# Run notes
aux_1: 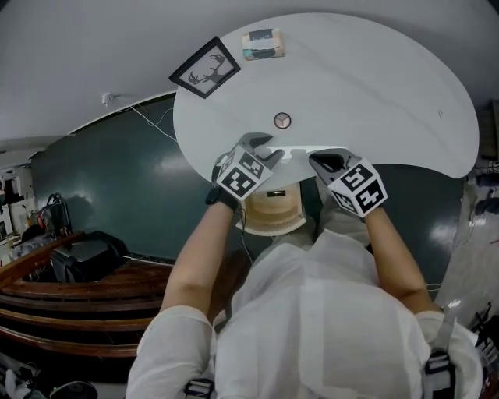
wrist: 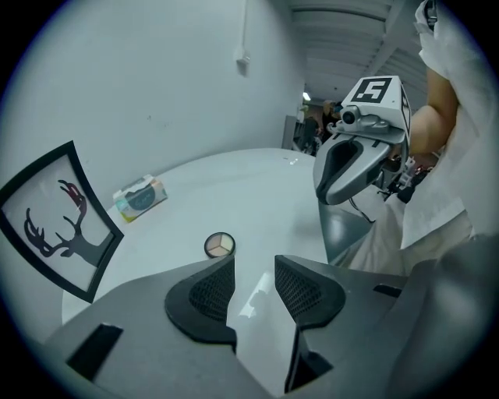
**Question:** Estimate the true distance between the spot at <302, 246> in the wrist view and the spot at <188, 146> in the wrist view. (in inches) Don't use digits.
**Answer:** Twenty-two inches

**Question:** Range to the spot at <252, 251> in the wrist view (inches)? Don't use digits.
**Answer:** Seven inches

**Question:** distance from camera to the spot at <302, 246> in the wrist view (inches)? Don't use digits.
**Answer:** Eight inches

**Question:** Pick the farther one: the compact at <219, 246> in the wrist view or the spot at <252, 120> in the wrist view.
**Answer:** The spot at <252, 120> in the wrist view

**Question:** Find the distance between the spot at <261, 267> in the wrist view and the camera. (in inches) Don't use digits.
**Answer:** Seven inches

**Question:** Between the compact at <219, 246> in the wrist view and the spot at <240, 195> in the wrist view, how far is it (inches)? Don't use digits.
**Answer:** Six inches

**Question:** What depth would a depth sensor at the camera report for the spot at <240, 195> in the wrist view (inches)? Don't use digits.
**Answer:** Twelve inches

